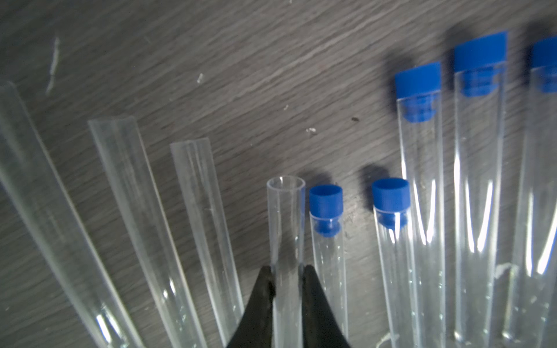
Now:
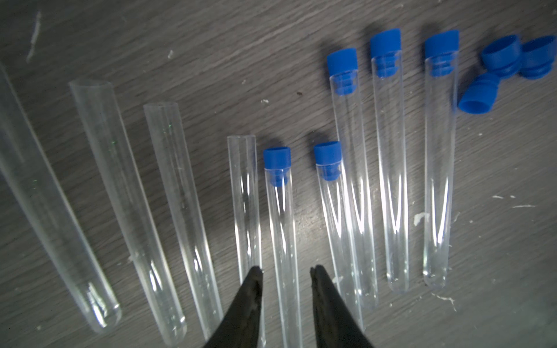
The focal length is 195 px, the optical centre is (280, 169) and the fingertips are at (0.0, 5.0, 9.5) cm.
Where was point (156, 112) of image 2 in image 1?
[184, 147]
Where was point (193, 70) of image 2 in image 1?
[226, 96]
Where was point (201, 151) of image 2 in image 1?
[234, 190]
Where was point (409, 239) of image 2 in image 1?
[488, 295]
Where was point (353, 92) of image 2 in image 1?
[430, 119]
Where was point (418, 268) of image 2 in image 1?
[496, 329]
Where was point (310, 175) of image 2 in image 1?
[364, 216]
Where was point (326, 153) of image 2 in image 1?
[388, 197]
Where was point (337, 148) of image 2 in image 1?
[404, 194]
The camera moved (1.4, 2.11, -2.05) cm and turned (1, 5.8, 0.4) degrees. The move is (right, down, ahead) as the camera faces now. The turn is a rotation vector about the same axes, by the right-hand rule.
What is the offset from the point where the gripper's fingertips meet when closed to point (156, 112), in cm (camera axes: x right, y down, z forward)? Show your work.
Match in image 1: (184, 147)
Lens distortion: small
Without the rotation = (184, 147) rotated by (-1, -5.8, -0.4) degrees = (158, 150)
Parallax in y = 150 - 112 = 38 px
Pixels from centre = 150 - 169 = -19 px
Depth = (focal length × move down - pixels from centre × move ahead) / parallax = (195 × 2.11 - (-19) × (-2.05)) / 38 = (411.45 - 38.95) / 38 = 372.5 / 38 = 9.8 cm
Right of the camera ≈ -6.3 cm
Down from the camera ≈ -2.7 cm
Offset = (right, down, depth) - fingertips = (-6.3, -2.7, 9.8) - (0.0, 5.0, 9.5) = (-6.3, -7.7, 0.3) cm
Would the fingertips close on that exact spot? no
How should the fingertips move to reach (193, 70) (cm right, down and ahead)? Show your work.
Match in image 1: (226, 96)
Lens distortion: small, but non-square pixels can throw off triangulation
Estimated depth ≈ 10.5 cm
Right of the camera ≈ -4.8 cm
Down from the camera ≈ -5.0 cm
Offset = (right, down, depth) - fingertips = (-4.8, -5.0, 10.5) - (0.0, 5.0, 9.5) = (-4.8, -10.0, 1.0) cm
Would the fingertips close on that exact spot? no
